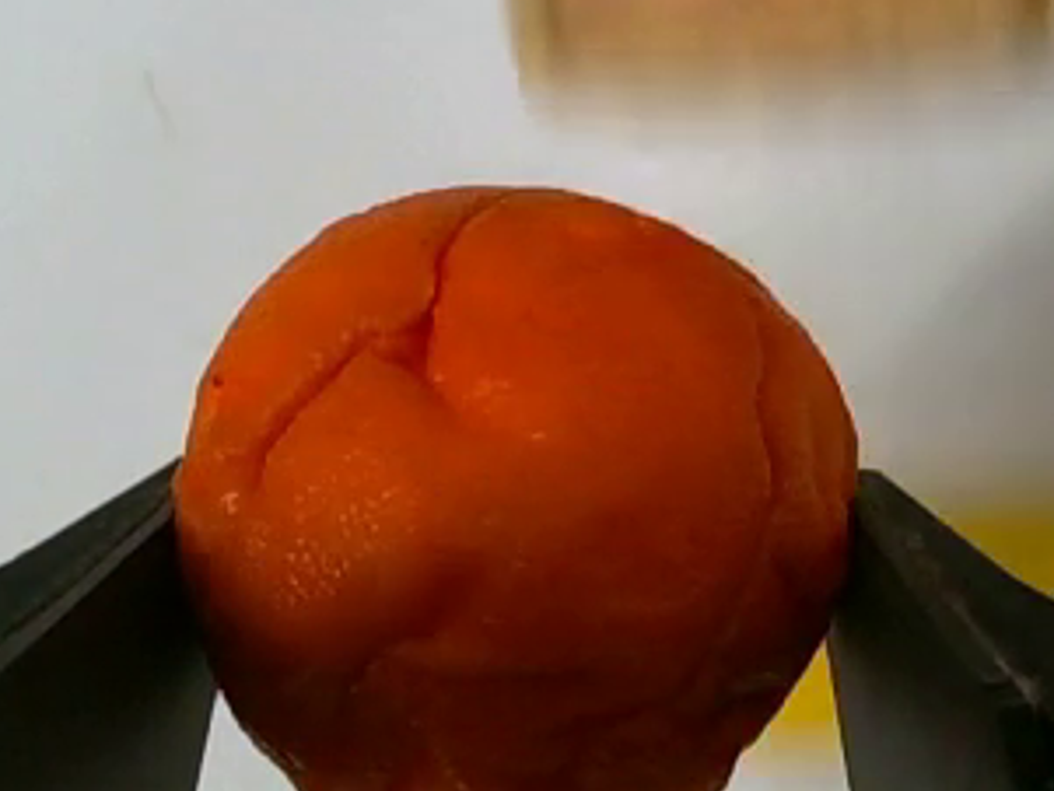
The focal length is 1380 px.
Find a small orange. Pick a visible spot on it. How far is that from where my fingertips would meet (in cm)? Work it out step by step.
Where the fingertips would meet: at (526, 497), depth ≈ 14.9 cm
Small orange: at (512, 484), depth ≈ 10.0 cm
Ahead = object depth - fingertip depth = 10.0 - 14.9 = -4.9 cm
Right of the fingertips ≈ 0.1 cm
Down from the fingertips ≈ -0.6 cm
Straight-line distance = √(ahead² + right² + down²) = √((-4.9)² + 0.1² + (-0.6)²) = 4.9 cm
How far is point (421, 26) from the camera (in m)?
0.322
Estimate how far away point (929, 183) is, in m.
0.277
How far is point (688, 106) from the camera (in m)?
0.296
